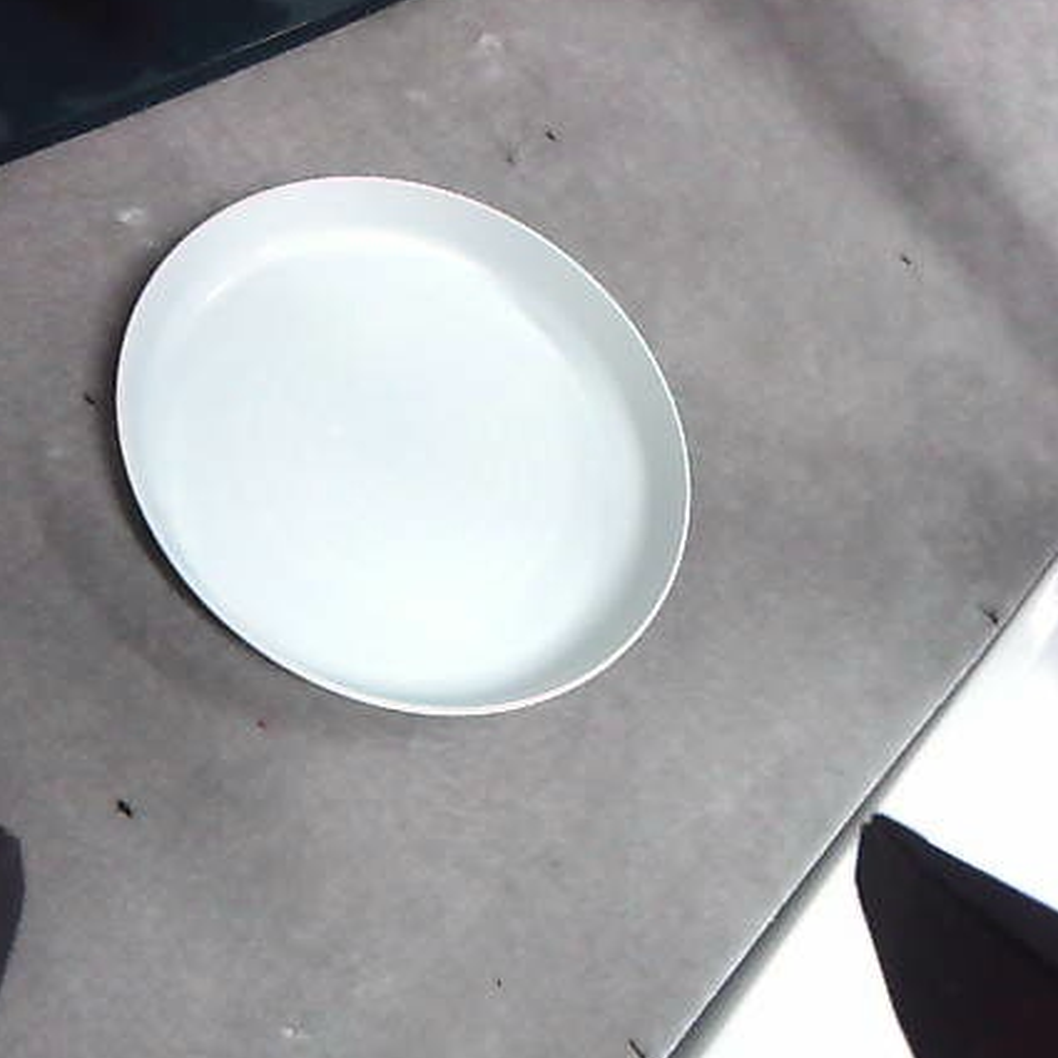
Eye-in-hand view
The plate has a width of 18.8 cm.
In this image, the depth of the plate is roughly 36.8 cm.
